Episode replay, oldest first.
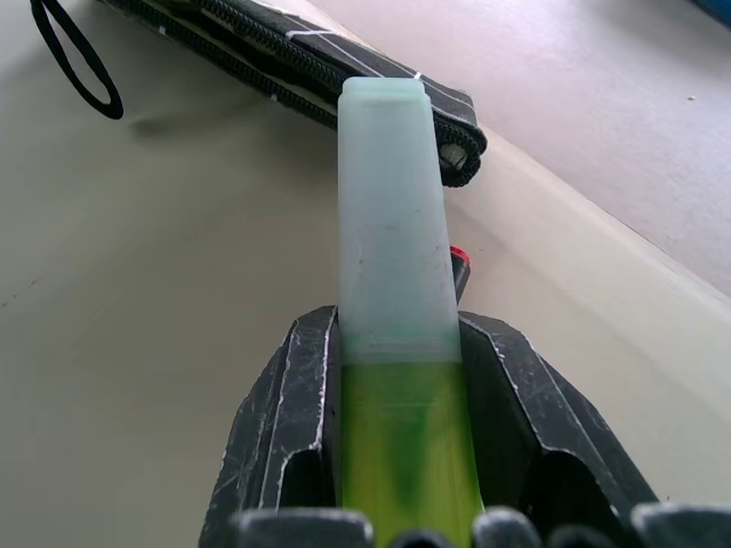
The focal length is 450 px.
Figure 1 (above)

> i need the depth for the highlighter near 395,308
around 8.6 centimetres
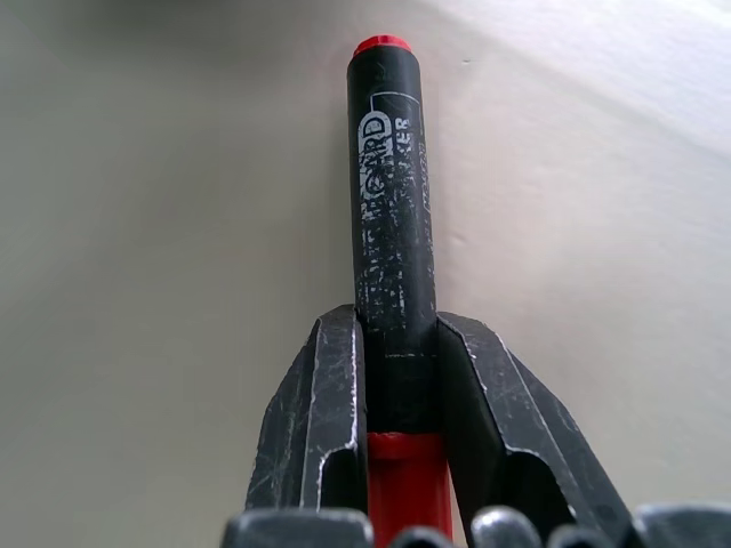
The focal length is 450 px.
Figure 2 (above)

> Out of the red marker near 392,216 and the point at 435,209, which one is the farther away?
the point at 435,209
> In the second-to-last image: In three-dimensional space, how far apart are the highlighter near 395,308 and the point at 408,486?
around 3.1 centimetres
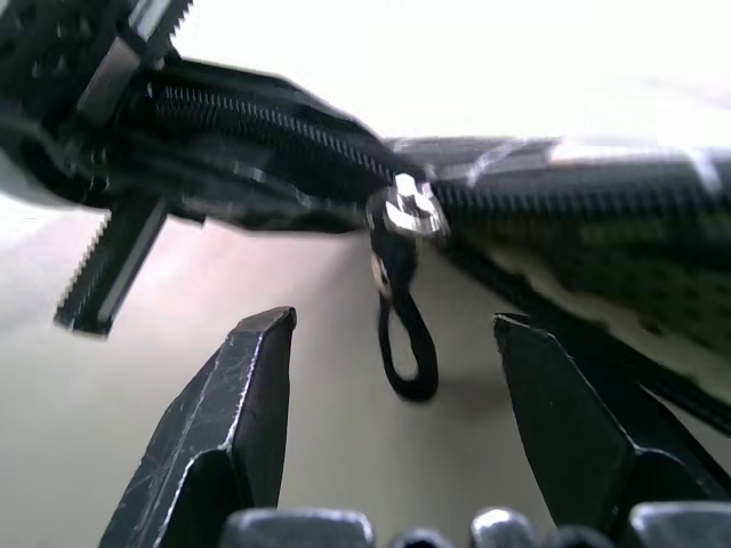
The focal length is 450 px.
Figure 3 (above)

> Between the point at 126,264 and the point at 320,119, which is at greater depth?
the point at 126,264
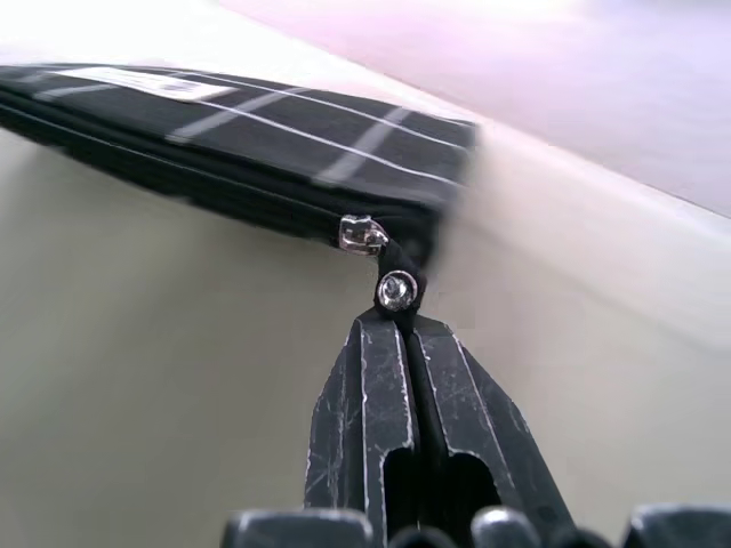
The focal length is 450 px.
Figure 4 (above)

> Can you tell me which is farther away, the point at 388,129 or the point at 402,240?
the point at 388,129
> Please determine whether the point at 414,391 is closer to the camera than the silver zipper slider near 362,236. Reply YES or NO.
YES
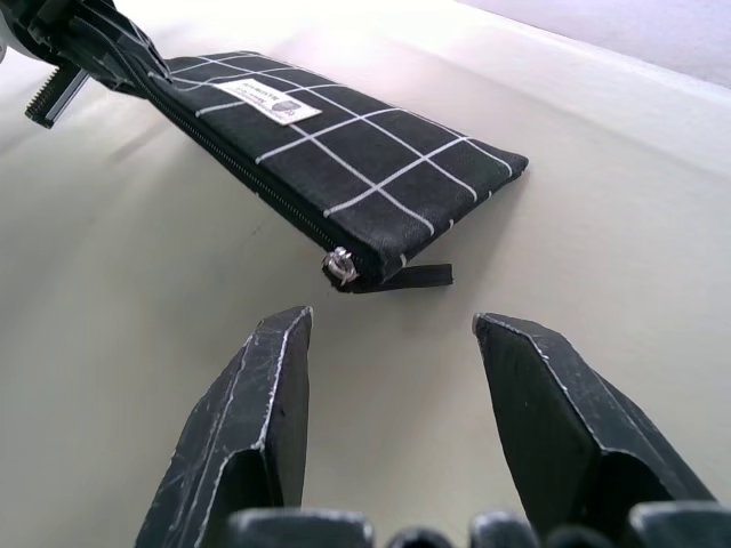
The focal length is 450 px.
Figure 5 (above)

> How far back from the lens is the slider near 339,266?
around 14.3 centimetres
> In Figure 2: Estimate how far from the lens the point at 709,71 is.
around 13.2 centimetres
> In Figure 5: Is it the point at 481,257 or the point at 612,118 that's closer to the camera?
the point at 481,257
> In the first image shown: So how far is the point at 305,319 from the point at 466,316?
around 3.2 centimetres
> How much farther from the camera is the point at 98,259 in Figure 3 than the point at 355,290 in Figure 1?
3.8 centimetres
